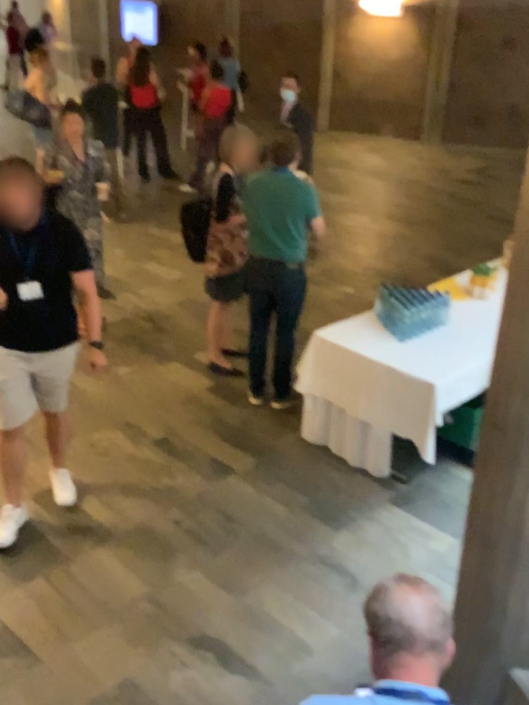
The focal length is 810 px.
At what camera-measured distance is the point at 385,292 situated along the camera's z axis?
16.1 ft

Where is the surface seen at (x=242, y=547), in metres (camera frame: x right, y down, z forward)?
(-0.11, 0.96, 4.00)

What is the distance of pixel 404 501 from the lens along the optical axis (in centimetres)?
443

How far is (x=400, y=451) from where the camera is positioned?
185 inches

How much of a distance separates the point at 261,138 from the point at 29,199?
1.67 m

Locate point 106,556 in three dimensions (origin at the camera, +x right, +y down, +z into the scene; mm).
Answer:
(-758, 976, 3900)

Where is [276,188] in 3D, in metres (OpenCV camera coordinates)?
(0.07, -0.98, 4.81)

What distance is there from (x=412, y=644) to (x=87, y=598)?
7.42 feet

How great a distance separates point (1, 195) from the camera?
380cm

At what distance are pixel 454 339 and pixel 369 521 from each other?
3.90 feet

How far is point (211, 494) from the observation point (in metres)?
4.38

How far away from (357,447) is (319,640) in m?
1.40

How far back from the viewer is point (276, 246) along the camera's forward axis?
4908mm

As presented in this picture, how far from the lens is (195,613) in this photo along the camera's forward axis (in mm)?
3596

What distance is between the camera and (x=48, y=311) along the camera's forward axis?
12.7 ft

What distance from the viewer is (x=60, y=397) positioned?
4246 millimetres
